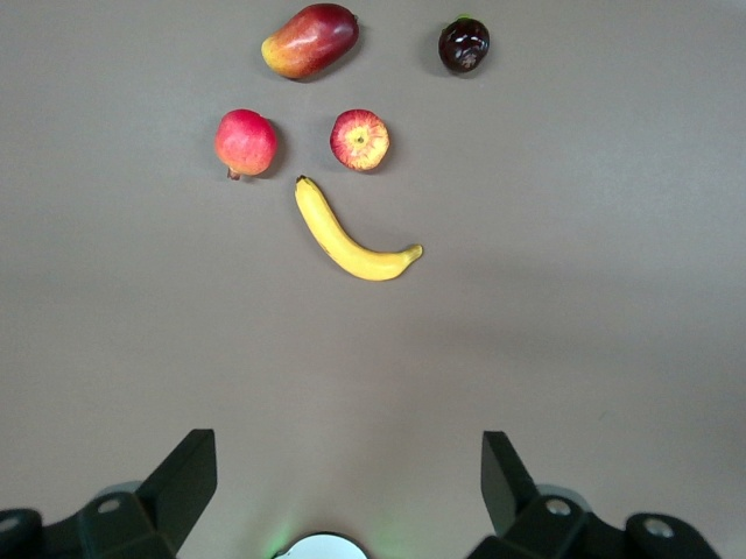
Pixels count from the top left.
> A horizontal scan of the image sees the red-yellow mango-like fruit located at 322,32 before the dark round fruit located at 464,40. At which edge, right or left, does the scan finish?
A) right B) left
A
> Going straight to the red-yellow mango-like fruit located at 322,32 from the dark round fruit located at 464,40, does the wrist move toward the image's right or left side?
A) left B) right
A
